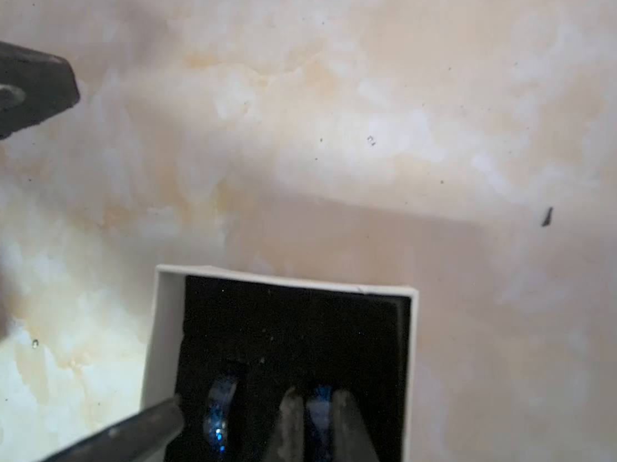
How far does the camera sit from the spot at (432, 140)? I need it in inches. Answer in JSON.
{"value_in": 5.0}
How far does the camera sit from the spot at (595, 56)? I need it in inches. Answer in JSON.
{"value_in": 4.4}
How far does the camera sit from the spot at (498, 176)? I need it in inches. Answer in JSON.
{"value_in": 4.7}
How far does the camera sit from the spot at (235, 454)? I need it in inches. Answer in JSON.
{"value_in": 4.4}
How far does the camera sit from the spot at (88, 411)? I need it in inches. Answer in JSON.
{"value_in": 6.4}
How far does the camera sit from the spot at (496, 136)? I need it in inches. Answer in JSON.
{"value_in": 4.7}
